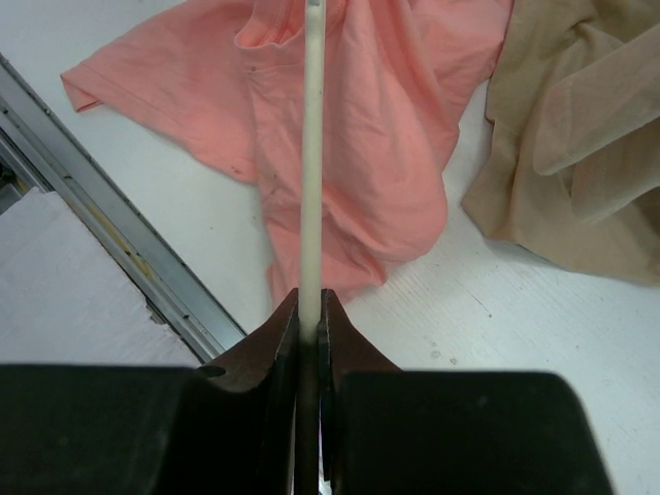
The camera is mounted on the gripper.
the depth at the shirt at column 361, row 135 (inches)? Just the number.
10.7
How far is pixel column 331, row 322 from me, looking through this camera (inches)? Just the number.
4.1
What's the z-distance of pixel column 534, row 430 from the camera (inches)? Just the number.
1.2
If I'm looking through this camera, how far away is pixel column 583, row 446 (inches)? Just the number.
1.2
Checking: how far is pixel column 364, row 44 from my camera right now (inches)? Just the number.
10.1
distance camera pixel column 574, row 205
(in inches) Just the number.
9.8
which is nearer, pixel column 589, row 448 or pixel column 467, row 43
pixel column 589, row 448
